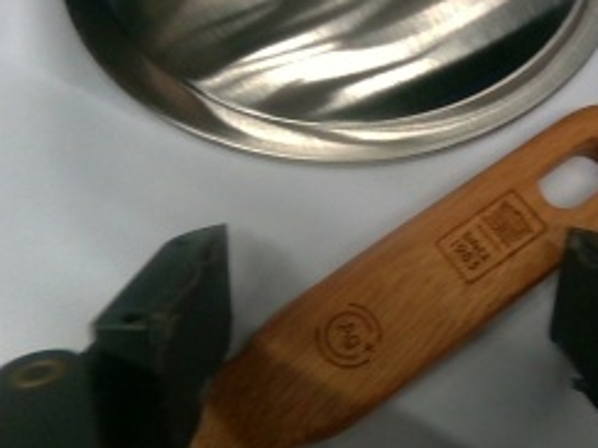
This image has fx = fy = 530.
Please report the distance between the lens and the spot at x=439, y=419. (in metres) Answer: 0.098 metres
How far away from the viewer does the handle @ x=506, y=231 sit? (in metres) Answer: 0.100 metres
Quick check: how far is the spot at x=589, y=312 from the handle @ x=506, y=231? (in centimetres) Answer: 2.8 centimetres
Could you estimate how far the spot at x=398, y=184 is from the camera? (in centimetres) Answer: 11.6 centimetres
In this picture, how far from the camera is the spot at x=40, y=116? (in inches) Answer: 5.1 inches
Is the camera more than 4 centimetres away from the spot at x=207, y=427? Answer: yes
